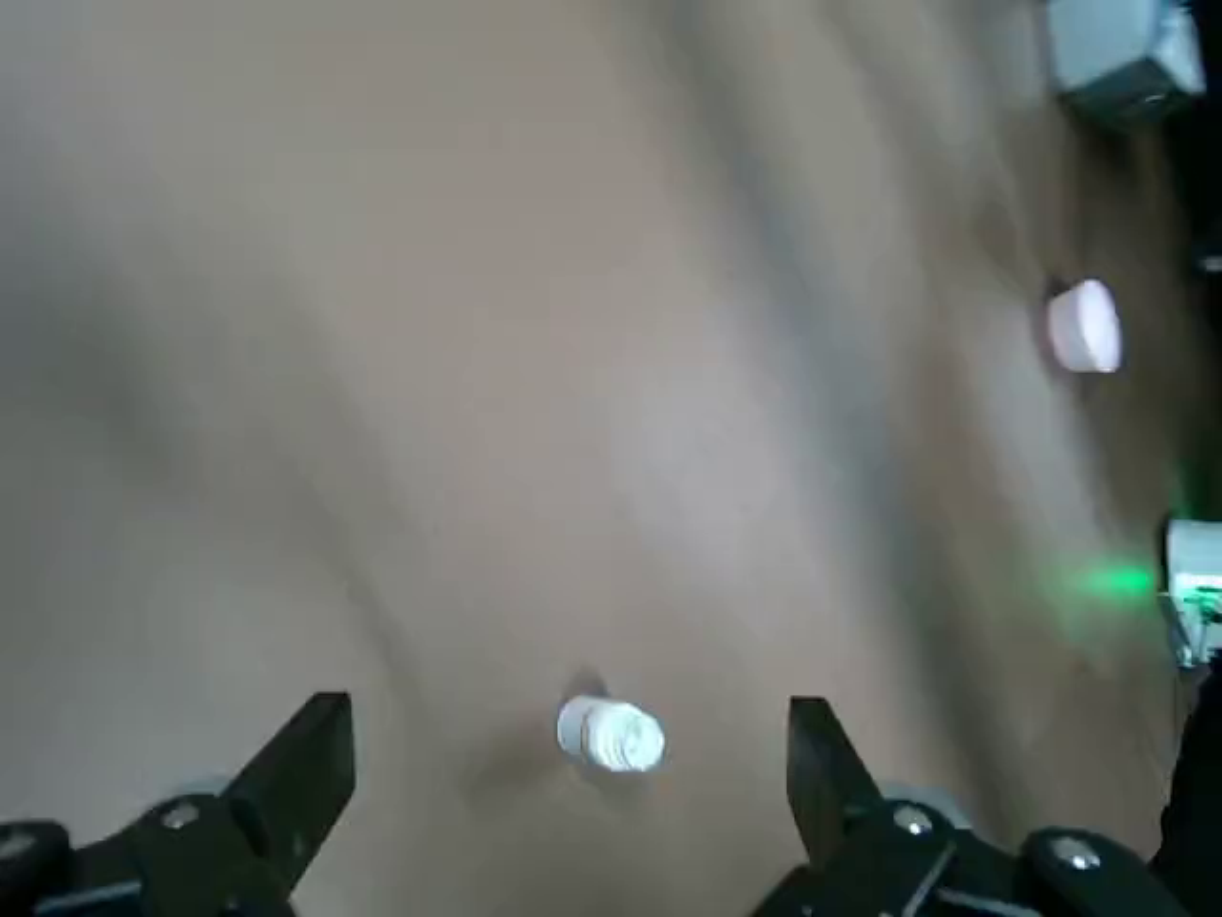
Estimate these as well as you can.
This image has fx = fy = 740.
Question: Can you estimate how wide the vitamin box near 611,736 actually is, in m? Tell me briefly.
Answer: In reality, the vitamin box near 611,736 is 0.034 metres wide.

